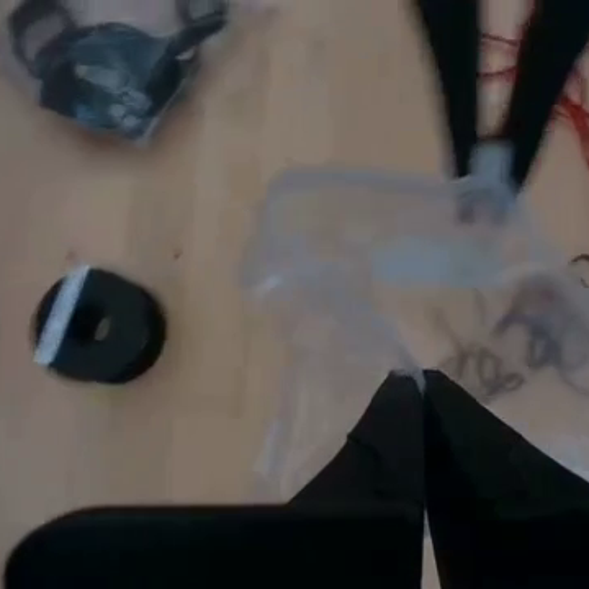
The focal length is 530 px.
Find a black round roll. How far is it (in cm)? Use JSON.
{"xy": [115, 329], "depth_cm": 30.7}
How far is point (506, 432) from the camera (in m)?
0.08
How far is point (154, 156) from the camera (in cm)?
36.4
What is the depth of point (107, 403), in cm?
33.2
